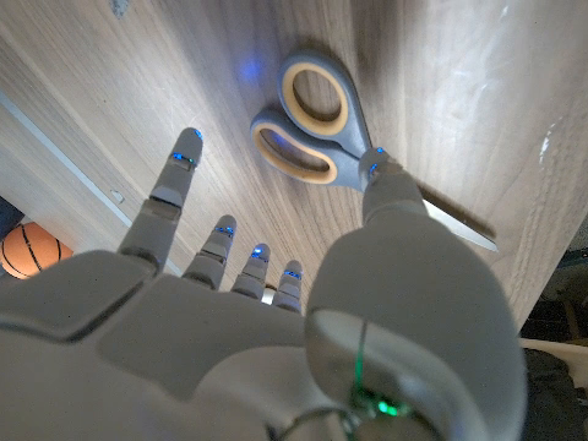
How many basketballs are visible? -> One
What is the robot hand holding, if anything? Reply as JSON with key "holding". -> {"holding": null}
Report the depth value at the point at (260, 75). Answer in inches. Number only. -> 6.9
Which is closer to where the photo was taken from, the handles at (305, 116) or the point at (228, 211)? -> handles at (305, 116)
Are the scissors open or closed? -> The scissors look closed.
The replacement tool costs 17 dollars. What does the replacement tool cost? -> 17 dollars
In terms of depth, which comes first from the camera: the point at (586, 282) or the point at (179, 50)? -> point at (179, 50)
